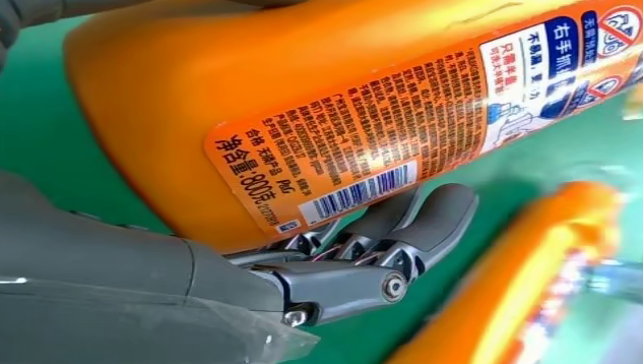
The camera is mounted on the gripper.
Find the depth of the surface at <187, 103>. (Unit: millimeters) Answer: 108
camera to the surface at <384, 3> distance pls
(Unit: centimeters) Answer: 11.4
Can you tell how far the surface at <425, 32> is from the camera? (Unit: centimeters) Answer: 11.5
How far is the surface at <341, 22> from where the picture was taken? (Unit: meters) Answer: 0.112
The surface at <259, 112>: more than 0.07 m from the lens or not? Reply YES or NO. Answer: YES.
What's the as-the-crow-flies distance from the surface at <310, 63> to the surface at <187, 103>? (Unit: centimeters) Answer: 3.1
